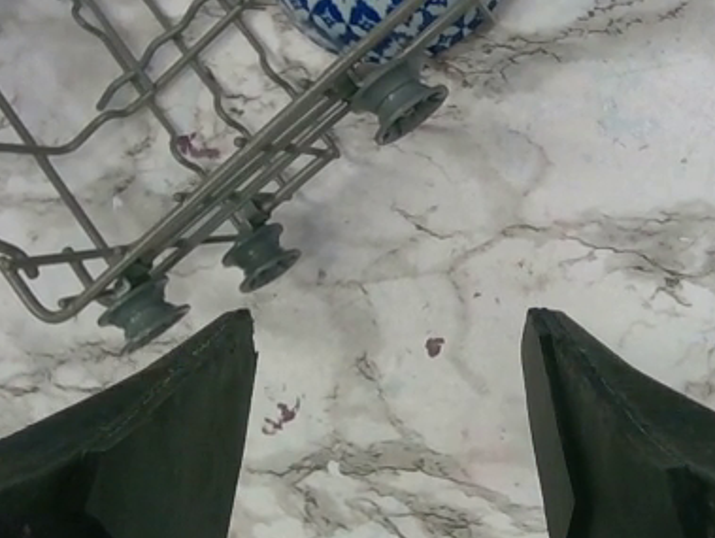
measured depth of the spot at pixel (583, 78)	29.6 centimeters
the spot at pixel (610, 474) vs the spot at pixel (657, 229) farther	the spot at pixel (657, 229)
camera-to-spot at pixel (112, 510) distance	8.6 centimeters
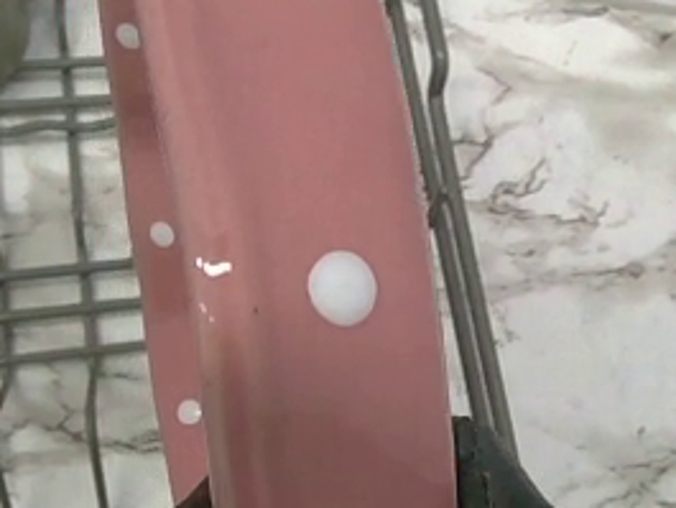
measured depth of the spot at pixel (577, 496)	36.8 centimeters
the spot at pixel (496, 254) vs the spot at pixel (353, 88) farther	the spot at pixel (496, 254)
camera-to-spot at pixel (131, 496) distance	34.7 centimeters
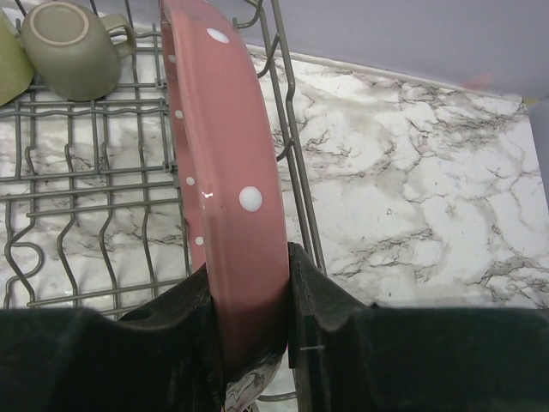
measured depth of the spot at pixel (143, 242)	26.8 centimeters
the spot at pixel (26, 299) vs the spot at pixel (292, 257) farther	the spot at pixel (26, 299)
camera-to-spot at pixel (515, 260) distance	37.9 centimeters
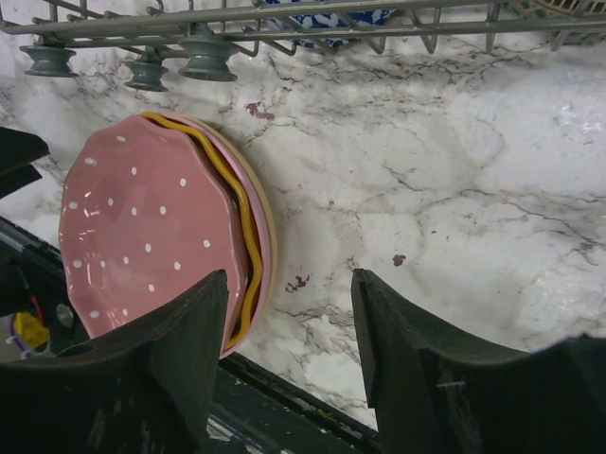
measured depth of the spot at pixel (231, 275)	24.1 centimeters
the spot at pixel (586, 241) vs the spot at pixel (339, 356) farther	the spot at pixel (339, 356)
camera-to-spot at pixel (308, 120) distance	25.8 centimeters
